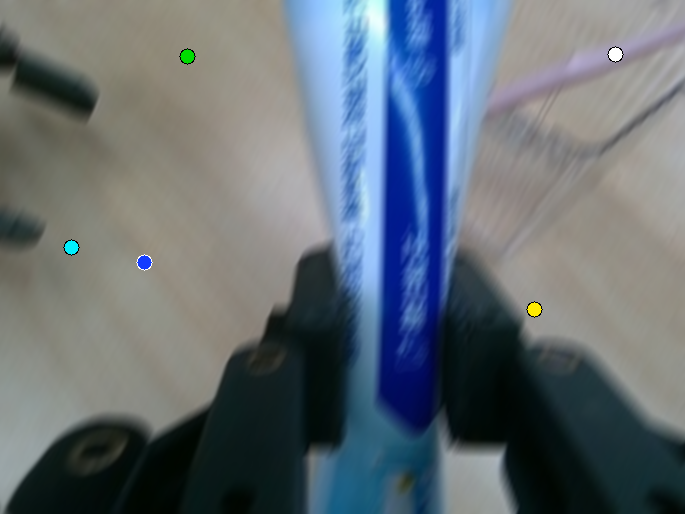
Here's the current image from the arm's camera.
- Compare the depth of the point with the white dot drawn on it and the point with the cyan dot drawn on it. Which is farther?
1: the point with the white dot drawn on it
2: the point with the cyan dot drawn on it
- 2: the point with the cyan dot drawn on it
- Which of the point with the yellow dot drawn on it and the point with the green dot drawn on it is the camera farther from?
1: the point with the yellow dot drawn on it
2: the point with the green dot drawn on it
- 2: the point with the green dot drawn on it
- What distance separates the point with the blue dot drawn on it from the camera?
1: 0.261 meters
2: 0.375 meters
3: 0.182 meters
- 1: 0.261 meters
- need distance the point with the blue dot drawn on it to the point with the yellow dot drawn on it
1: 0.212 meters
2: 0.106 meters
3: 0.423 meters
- 1: 0.212 meters
